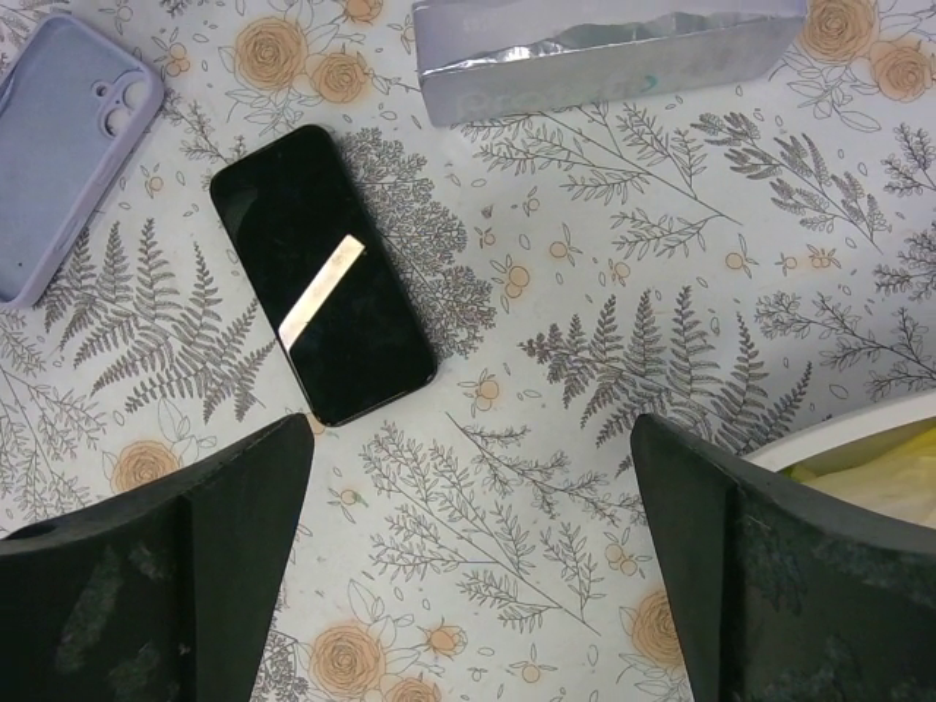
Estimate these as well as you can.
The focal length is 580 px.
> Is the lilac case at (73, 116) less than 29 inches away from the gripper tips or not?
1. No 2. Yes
2. Yes
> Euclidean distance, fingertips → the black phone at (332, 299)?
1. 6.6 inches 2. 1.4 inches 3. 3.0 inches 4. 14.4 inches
1. 6.6 inches
